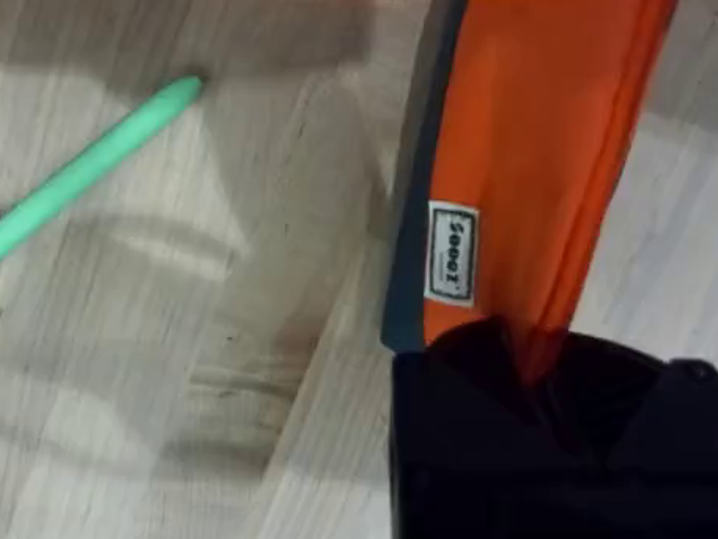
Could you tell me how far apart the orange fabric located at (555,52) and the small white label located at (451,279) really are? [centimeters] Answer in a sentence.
The Euclidean distance from the orange fabric located at (555,52) to the small white label located at (451,279) measures 7.7 centimeters.

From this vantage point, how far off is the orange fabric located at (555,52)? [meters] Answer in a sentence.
The depth of the orange fabric located at (555,52) is 0.168 meters.

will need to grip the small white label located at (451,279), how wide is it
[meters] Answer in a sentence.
From the image, the width of the small white label located at (451,279) is estimated at 0.017 meters.

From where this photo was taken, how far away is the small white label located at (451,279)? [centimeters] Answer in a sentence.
From the lens, the small white label located at (451,279) is about 19.9 centimeters away.

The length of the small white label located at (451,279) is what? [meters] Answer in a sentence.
The longest side of the small white label located at (451,279) is approximately 0.034 meters.

